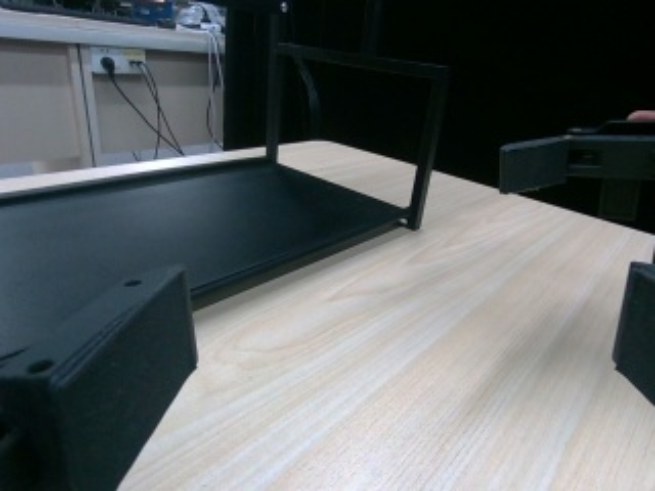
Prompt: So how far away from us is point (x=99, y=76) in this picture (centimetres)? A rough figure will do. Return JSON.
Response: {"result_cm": 147}

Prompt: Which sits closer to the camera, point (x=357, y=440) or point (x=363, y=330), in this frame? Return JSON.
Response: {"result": "point (x=357, y=440)"}

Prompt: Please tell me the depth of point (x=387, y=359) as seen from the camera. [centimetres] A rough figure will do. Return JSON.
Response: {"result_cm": 22}

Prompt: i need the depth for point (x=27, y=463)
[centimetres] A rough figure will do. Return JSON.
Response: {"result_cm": 6}

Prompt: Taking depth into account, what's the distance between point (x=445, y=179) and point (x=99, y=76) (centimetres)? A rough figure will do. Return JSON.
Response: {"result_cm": 135}

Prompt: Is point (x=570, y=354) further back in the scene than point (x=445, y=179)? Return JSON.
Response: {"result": false}

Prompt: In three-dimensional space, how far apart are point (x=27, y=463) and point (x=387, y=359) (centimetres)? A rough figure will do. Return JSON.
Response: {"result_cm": 18}

